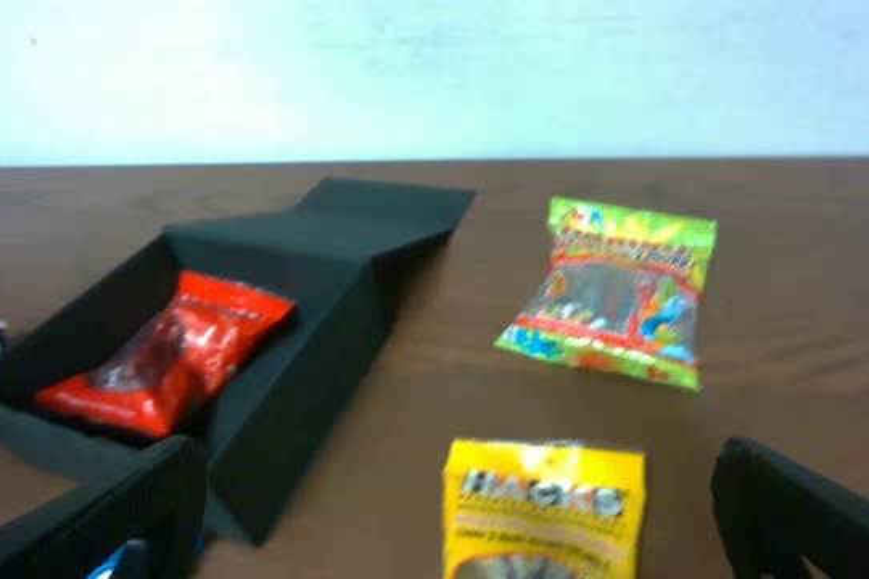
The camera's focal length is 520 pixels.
1. Going by the picture, should the red snack packet seen at [174, 364] be shifted left or right to make it less off-centre?
[1] right [2] left
[1] right
2. A point one quarter of the way from the red snack packet seen at [174, 364] toward the yellow sweet packet seen at [543, 499] lies on which side of the red snack packet seen at [174, 364], right or left?
[1] right [2] left
[1] right
